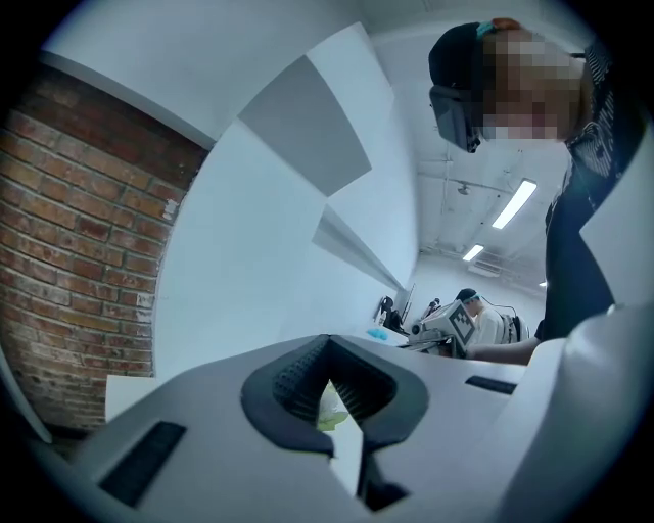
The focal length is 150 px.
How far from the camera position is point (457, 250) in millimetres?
3800

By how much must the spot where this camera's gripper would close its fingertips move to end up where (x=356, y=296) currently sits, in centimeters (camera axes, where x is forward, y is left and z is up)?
(151.3, -30.3, -33.5)

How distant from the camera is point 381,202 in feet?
3.647

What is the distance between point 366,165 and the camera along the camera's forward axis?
48.0cm

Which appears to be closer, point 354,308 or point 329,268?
point 329,268

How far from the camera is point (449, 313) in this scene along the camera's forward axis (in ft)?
0.674

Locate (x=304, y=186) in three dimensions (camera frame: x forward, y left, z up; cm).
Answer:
(48.1, 7.8, 25.0)

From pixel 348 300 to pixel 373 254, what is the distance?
0.520 metres

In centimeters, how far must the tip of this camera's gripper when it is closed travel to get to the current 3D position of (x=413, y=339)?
23.0

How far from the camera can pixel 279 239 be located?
469 millimetres

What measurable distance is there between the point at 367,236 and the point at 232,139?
0.935 meters

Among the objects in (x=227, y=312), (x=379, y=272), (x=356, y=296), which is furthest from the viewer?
(x=379, y=272)

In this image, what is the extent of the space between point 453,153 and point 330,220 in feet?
6.617

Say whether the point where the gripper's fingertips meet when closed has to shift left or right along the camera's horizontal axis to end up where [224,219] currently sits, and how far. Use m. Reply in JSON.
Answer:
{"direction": "left", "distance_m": 0.258}

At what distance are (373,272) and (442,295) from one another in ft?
12.398

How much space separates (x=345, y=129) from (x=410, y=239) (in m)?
2.678

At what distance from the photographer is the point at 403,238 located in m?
2.034

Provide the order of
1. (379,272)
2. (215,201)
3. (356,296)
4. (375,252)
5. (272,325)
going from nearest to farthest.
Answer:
(215,201), (272,325), (375,252), (356,296), (379,272)

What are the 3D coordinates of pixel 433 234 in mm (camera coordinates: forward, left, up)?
(3540, -2794, 700)

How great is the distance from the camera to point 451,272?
4.111m

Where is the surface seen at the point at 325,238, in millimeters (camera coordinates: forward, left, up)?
(958, 12, 142)

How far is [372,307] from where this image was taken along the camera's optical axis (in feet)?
7.553

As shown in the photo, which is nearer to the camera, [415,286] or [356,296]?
[356,296]

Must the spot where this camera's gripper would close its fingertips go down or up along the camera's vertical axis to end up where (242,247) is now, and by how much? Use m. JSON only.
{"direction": "up", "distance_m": 0.089}

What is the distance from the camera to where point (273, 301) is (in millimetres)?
513

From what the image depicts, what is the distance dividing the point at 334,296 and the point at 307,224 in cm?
83.0
